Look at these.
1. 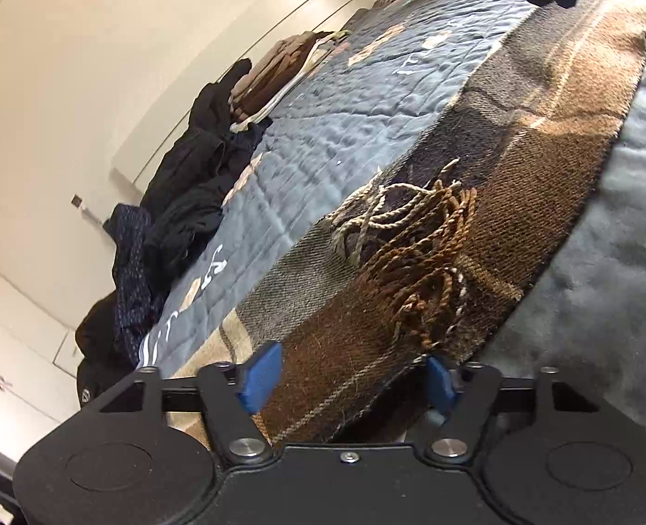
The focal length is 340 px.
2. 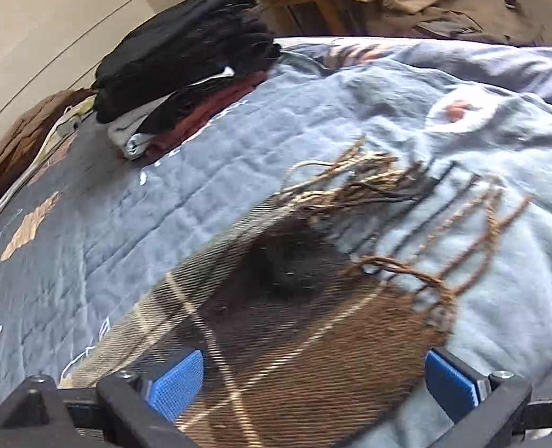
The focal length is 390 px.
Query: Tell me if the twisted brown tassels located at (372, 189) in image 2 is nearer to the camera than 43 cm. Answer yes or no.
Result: Yes
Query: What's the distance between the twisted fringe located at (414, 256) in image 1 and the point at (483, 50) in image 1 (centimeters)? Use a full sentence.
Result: From the twisted fringe located at (414, 256) in image 1 to the point at (483, 50) in image 1 it is 30.8 cm.
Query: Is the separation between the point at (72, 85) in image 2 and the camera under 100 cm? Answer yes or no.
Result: No
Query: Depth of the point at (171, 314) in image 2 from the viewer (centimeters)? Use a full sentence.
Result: The camera sees the point at (171, 314) in image 2 at a depth of 29.2 cm.
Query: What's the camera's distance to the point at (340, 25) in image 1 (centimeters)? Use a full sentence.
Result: The estimated depth of the point at (340, 25) in image 1 from the camera is 163.5 cm.
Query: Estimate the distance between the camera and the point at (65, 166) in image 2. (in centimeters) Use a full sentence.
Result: The estimated depth of the point at (65, 166) in image 2 from the camera is 102.3 cm.
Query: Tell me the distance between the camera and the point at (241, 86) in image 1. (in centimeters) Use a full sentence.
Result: The point at (241, 86) in image 1 has a depth from the camera of 130.5 cm.
